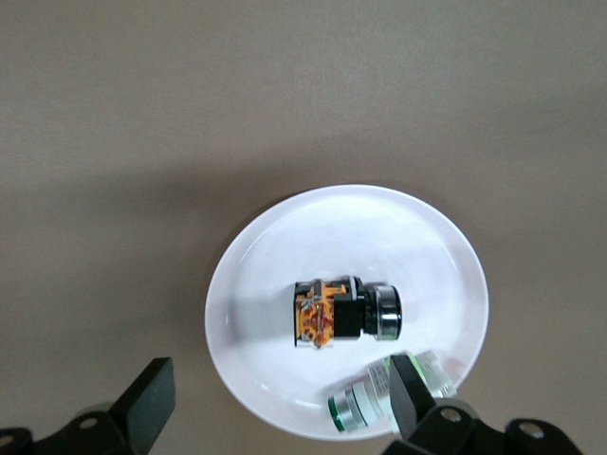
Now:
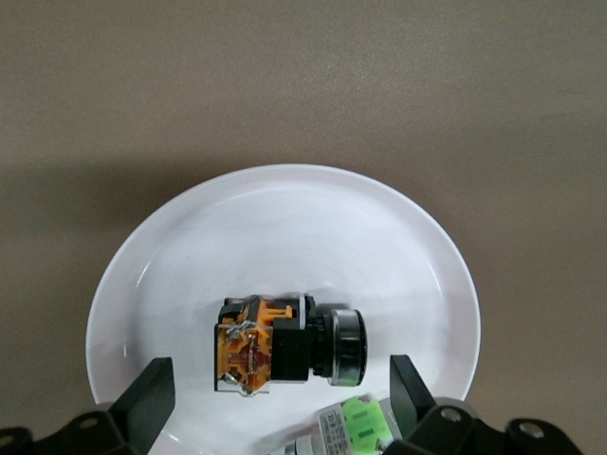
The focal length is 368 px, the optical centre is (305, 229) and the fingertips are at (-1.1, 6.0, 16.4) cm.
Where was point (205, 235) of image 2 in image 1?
[279, 238]
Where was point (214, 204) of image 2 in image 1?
[285, 216]
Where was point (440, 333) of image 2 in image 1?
[457, 300]
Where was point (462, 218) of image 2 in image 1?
[470, 212]
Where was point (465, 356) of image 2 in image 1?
[477, 316]
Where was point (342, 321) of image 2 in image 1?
[383, 294]
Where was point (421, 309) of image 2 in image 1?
[442, 282]
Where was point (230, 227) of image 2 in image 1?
[297, 231]
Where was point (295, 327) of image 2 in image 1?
[349, 299]
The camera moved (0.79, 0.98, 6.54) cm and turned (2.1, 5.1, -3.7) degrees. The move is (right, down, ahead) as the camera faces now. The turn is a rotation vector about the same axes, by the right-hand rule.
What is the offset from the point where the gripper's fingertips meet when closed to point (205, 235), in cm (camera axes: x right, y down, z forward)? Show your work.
Match in image 1: (279, 238)
Lens distortion: small
Corrected for the turn = (279, 238) rotated by (-2.1, -5.1, 3.7) degrees = (245, 249)
Parallax in x = 245 - 205 = 40 px
Pixels from centre = 245 - 305 = -60 px
Depth = (focal length * move right - pixels from centre * move ahead) / parallax = (368 * 0.79 - (-60) * 6.54) / 40 = (290.72 - (-392.4)) / 40 = 683.12 / 40 = 17.1 cm
Right of the camera = (x - centre x) * depth / focal length = (205 - 305) * 17.1 / 368 = -4.6 cm
Down from the camera = (y - centre y) * depth / focal length = (235 - 229) * 17.1 / 368 = 0.3 cm
From the fingertips = (right, down, depth) - fingertips = (-4.6, 0.3, 17.1) - (-1.1, 6.0, 16.4) = (-3.5, -5.7, 0.7) cm
If I closed now, would that point be between the fingertips? no
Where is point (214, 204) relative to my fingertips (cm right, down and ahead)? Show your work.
Match in image 1: (285, 216)
Lens distortion: small
Corrected for the turn = (285, 216) rotated by (-2.1, -5.1, 3.7) degrees = (252, 227)
Parallax in x = 252 - 214 = 38 px
Pixels from centre = 252 - 305 = -53 px
Depth = (focal length * move right - pixels from centre * move ahead) / parallax = (368 * 0.79 - (-53) * 6.54) / 38 = (290.72 - (-346.62)) / 38 = 637.34 / 38 = 16.8 cm
Right of the camera = (x - centre x) * depth / focal length = (214 - 305) * 16.8 / 368 = -4.2 cm
Down from the camera = (y - centre y) * depth / focal length = (204 - 229) * 16.8 / 368 = -1.1 cm
From the fingertips = (right, down, depth) - fingertips = (-4.2, -1.1, 16.8) - (-1.1, 6.0, 16.4) = (-3.1, -7.1, 0.4) cm
If I closed now, would that point be between the fingertips? no
